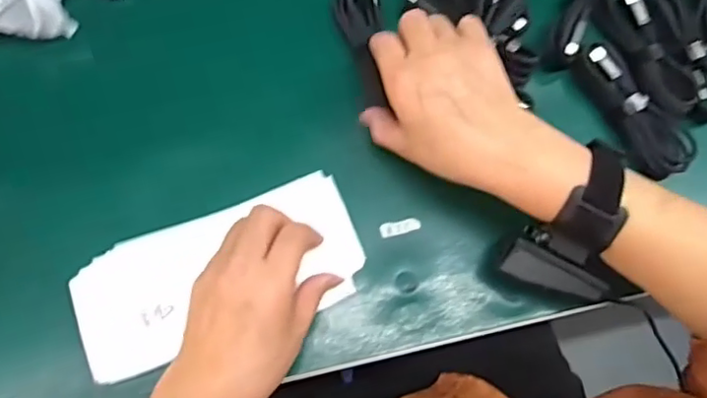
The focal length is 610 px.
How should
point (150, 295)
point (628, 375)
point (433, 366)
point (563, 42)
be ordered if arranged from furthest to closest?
point (628, 375)
point (433, 366)
point (563, 42)
point (150, 295)

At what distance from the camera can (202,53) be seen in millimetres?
582

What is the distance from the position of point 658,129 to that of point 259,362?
32.9 cm

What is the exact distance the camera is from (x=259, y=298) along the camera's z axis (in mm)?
349

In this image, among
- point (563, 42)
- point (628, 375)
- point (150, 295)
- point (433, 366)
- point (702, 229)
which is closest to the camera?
point (702, 229)

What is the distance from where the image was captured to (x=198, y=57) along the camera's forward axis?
580 millimetres

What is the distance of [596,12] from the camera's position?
47.2 cm

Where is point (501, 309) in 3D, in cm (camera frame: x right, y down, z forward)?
(10.5, 7.9, 43.1)

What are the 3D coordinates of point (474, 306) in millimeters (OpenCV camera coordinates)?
(86, 77, 430)

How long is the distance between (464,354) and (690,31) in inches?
12.75

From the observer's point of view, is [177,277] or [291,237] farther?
[177,277]

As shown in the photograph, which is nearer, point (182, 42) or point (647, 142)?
point (647, 142)

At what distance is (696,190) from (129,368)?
0.971 m

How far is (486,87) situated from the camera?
1.227ft

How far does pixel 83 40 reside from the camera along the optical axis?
51.3 centimetres

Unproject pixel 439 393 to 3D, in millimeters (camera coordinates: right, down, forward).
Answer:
(64, 144, 448)

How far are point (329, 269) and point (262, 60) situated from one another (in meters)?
0.273

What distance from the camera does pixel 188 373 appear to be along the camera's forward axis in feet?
1.147

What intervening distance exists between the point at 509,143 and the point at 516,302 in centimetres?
12.5

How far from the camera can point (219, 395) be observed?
34.6 cm

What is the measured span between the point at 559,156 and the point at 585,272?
7.8 cm

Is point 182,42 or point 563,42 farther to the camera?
point 182,42

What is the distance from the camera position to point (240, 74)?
0.601 m
